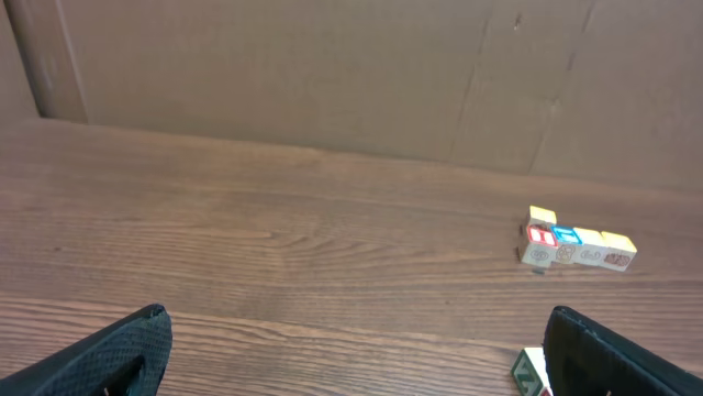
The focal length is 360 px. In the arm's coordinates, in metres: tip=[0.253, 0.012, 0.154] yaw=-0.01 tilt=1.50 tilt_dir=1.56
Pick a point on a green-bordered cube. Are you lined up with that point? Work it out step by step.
Green-bordered cube: pixel (528, 372)
Spot straight below the gripper: below the picture
Offset right in the picture: about 0.151 m
Offset up in the picture: about 0.099 m
Picture right, in the arm's axes = (cos(yaw), sin(yaw)) = (cos(-0.01), sin(-0.01)) = (1.000, -0.010)
Picture up, in the arm's axes = (-sin(yaw), cos(yaw)) = (0.010, 1.000)
Move = offset right * picture right + offset up * picture up = 0.151 * (1.000, -0.010) + 0.099 * (0.010, 1.000) = (0.152, 0.097) m
Goal = tip + move = (0.253, 0.012) + (0.152, 0.097) = (0.405, 0.109) m
Distance to move = sqrt(0.152^2 + 0.097^2) = 0.180 m
Lined up (within 0.02 m)? 0.180 >= 0.02, so no
